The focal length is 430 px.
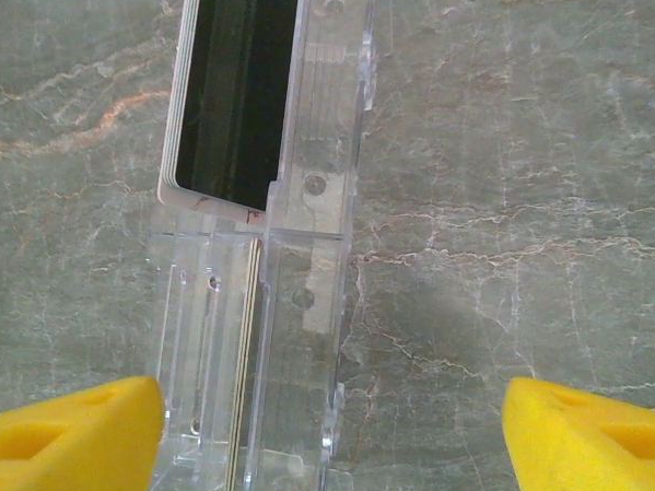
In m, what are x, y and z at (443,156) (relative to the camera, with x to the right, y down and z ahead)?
(0.054, -0.042, 0.199)

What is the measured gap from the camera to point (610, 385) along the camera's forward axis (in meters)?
0.180

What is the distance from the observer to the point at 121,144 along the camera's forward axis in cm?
22.7

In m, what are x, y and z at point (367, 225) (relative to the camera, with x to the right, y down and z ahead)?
(0.019, -0.009, 0.202)

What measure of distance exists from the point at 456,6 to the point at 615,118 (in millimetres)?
91

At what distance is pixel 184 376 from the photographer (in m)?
0.210

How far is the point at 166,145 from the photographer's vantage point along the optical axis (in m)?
0.113

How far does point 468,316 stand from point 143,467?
14.6 cm

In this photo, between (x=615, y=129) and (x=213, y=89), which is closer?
(x=213, y=89)

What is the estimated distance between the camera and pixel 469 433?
0.617 ft

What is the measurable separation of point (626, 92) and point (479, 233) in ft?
0.299

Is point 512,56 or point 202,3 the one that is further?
point 512,56

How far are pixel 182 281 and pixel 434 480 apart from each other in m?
0.150

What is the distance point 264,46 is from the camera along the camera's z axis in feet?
0.447

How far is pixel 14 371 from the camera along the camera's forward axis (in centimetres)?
22.7

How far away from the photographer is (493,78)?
19.8 centimetres

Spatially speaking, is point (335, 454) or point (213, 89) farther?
point (335, 454)

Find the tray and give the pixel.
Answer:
(305,268)
